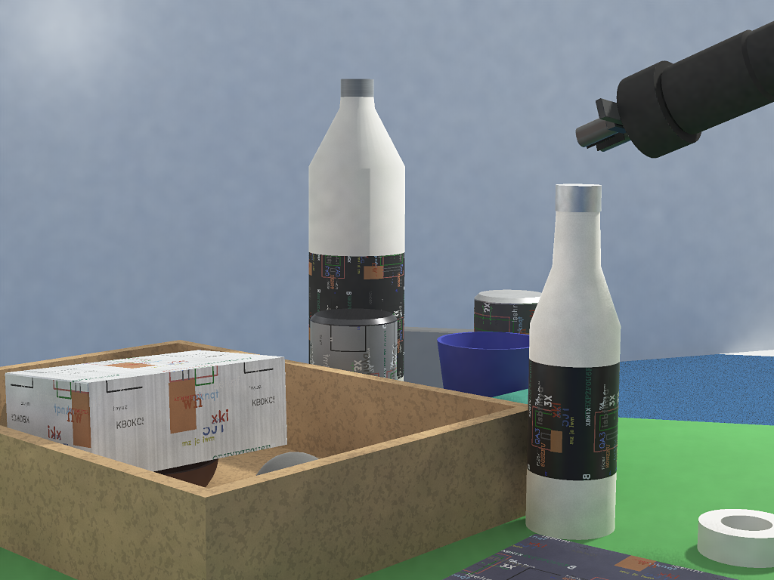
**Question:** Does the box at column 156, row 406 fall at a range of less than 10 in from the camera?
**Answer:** no

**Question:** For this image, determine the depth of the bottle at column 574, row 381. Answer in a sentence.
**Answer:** The distance from the camera to the bottle at column 574, row 381 is 32 in.

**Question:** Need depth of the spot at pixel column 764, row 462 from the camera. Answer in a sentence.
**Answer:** The spot at pixel column 764, row 462 sits 40 in from the camera.

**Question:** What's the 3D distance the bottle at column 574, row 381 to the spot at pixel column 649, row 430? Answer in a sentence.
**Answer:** Going straight from the bottle at column 574, row 381 to the spot at pixel column 649, row 430 covers 14 in.

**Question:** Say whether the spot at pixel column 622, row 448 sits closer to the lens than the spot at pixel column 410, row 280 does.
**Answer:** yes

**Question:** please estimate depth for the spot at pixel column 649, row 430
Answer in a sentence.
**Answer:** In this image, the depth of the spot at pixel column 649, row 430 is roughly 44 in.

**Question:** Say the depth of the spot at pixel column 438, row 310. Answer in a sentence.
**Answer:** The range from the camera to the spot at pixel column 438, row 310 is 187 in.

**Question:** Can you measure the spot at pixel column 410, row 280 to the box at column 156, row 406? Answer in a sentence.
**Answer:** The Euclidean distance from the spot at pixel column 410, row 280 to the box at column 156, row 406 measures 153 in.

